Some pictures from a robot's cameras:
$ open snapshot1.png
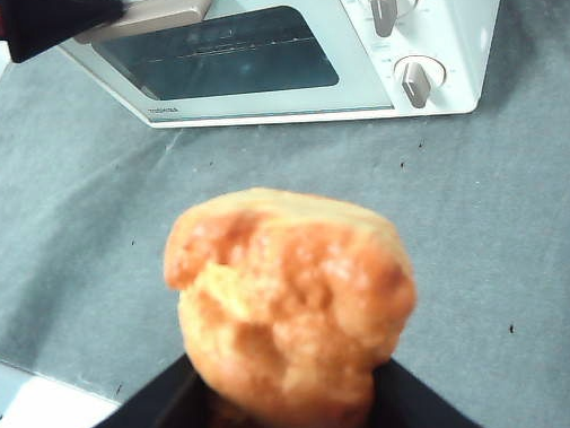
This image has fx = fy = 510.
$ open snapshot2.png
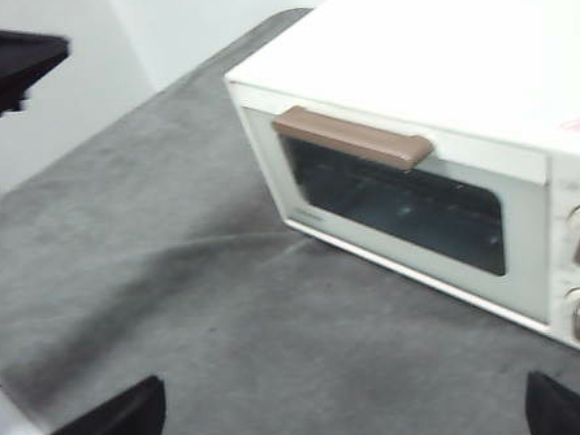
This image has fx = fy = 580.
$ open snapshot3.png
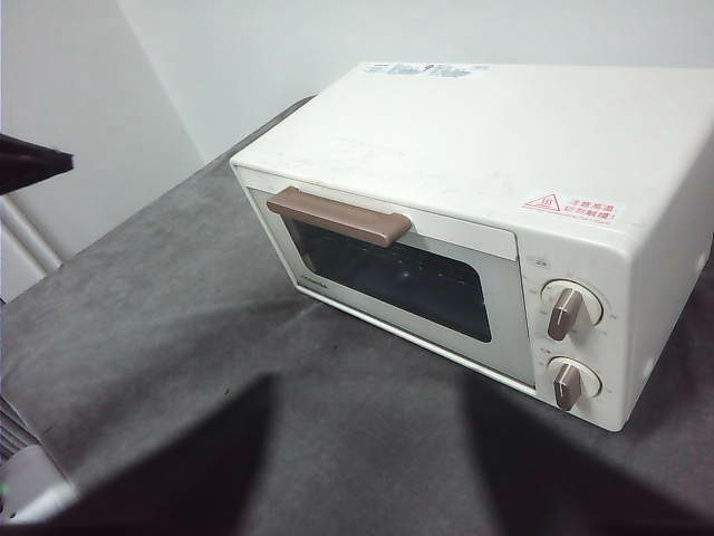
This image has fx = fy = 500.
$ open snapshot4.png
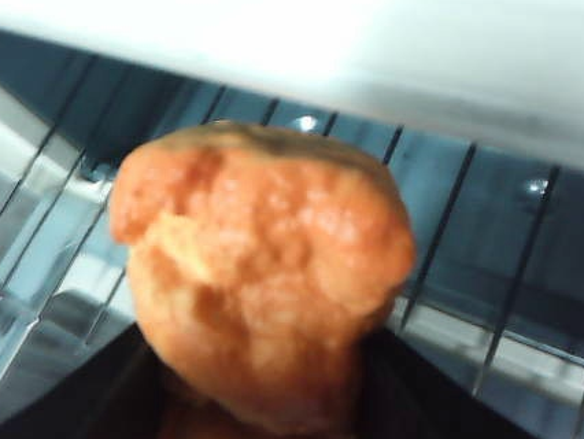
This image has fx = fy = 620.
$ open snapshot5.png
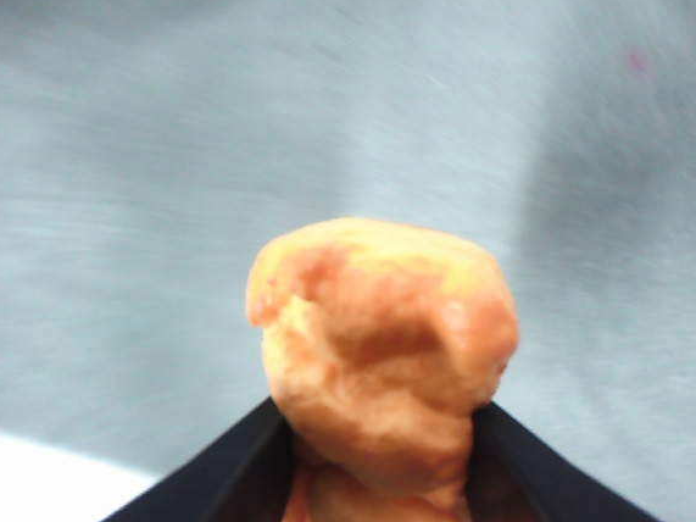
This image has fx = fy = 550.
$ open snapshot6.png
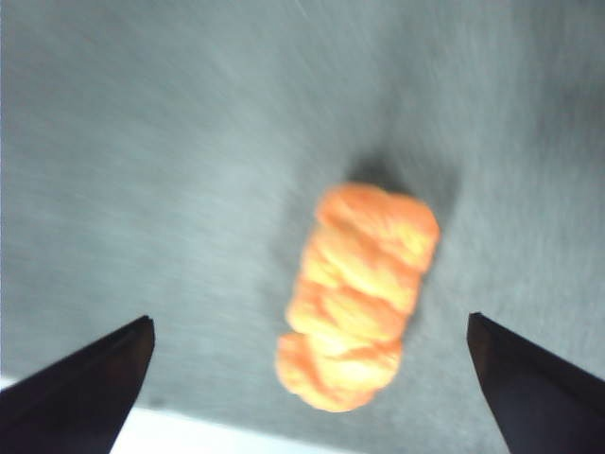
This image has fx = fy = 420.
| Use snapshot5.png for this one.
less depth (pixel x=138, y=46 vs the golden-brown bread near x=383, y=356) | The golden-brown bread near x=383, y=356 |
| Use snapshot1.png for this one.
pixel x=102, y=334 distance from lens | 51.8 centimeters |
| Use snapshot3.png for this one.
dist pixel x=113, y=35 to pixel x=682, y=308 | 151.2 centimeters |
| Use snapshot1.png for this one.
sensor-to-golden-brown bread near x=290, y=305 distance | 8.8 centimeters |
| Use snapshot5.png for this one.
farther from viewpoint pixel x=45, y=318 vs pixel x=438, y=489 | Pixel x=45, y=318 |
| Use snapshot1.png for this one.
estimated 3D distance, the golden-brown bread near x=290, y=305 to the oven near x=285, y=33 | 33.4 centimeters |
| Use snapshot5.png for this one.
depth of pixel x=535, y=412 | 26.3 centimeters |
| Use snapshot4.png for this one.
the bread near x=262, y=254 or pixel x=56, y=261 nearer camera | The bread near x=262, y=254 |
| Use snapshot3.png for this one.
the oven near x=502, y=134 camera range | 37.0 centimeters |
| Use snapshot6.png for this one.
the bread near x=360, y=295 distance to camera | 18.9 centimeters |
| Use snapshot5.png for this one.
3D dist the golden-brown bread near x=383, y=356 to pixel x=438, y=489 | 2.6 centimeters |
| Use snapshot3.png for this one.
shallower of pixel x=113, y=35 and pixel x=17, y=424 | Pixel x=17, y=424 |
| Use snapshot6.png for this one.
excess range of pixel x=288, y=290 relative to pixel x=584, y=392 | 16.0 centimeters |
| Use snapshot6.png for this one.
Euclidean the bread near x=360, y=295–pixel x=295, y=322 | 3.7 centimeters |
